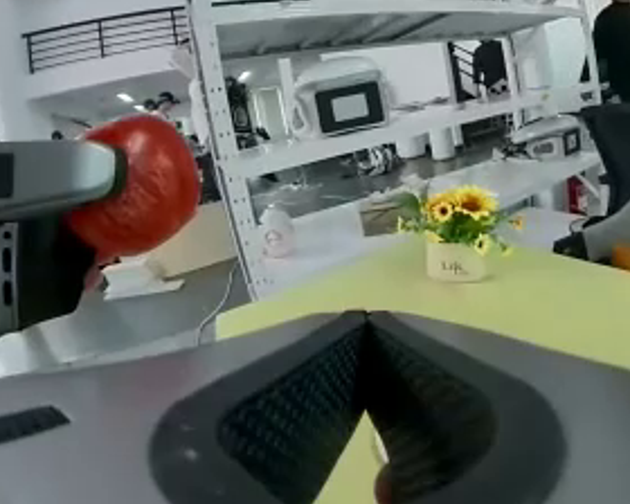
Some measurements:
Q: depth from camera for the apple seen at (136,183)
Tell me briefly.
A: 0.5 ft from the camera.
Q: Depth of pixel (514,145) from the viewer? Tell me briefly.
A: The camera is 5.8 ft from pixel (514,145).
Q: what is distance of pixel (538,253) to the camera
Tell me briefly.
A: Depth: 2.0 ft.
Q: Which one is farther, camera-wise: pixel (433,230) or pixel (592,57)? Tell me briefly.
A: I think pixel (592,57).
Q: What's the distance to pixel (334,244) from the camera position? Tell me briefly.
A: Somewhere near 4.0 ft.
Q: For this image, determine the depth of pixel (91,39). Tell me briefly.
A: That's 16.4 ft.
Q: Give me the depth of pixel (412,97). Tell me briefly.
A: Its depth is about 12.9 ft.
